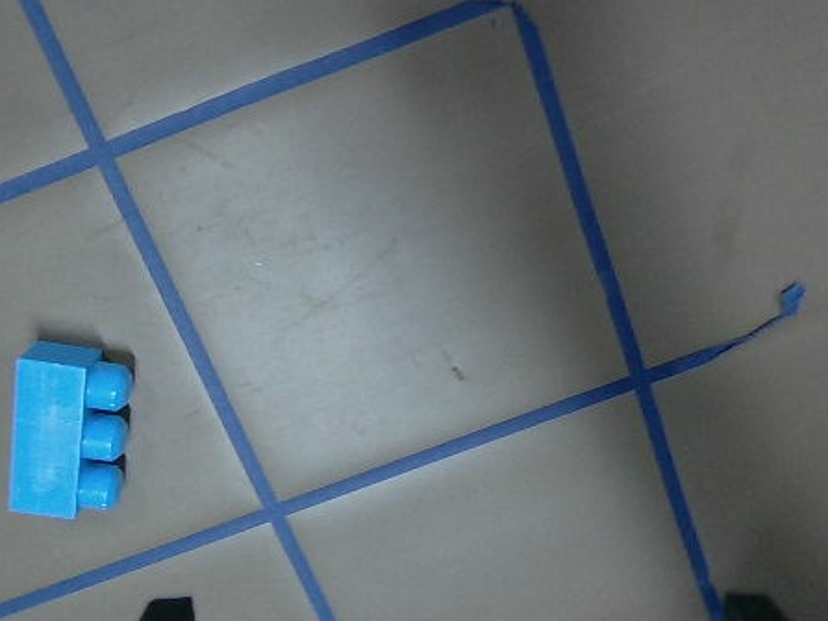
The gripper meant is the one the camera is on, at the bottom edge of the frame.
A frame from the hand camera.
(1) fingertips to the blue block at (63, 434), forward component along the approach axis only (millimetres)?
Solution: 282 mm
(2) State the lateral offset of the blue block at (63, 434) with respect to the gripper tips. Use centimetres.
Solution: Left 19 cm
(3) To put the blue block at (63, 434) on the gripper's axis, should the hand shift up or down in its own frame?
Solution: Down
